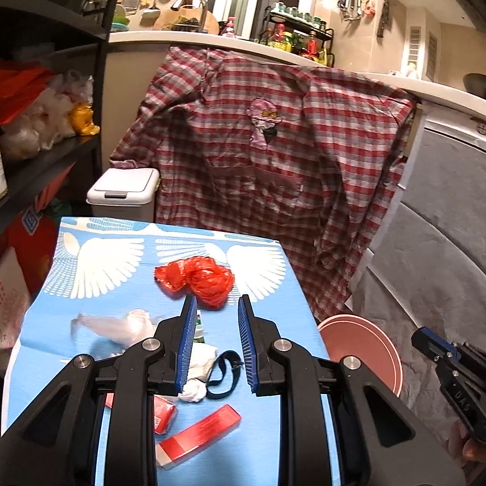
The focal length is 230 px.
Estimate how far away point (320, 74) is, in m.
0.439
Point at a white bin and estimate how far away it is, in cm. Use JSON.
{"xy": [124, 193], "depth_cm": 57.3}
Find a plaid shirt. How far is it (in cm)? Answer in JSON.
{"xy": [288, 154], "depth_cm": 60.9}
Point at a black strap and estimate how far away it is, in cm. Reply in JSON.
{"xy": [232, 356], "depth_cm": 27.7}
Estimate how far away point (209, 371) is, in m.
0.258
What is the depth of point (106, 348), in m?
0.265
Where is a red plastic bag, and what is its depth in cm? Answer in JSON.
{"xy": [209, 280], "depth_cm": 33.3}
